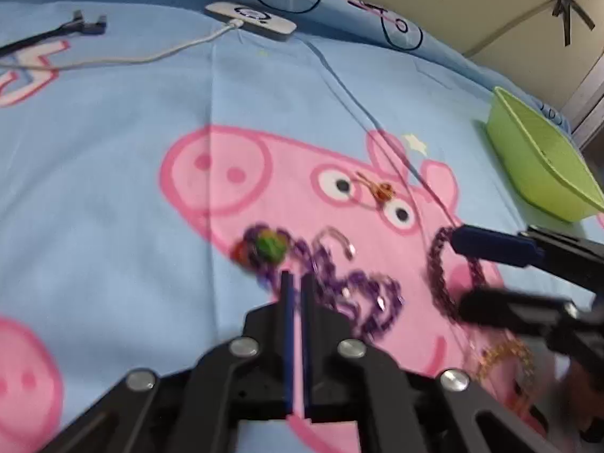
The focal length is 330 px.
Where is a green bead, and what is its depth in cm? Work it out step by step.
Position in the image: (270, 246)
Edge pixels: (256, 238), (284, 255)
Apparent span = sqrt((284 - 256)**2 + (255 - 238)**2) = 33 px
True span ~ 1.5 cm
Distance = focal length * true span / apparent span = 330 * 1.5 / 33 = 15.0 cm
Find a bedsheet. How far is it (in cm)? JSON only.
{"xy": [53, 227], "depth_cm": 12.3}
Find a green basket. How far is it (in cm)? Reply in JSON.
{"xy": [546, 168], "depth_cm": 24.1}
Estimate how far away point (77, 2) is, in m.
0.24
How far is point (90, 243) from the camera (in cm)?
12.6
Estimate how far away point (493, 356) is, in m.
0.16
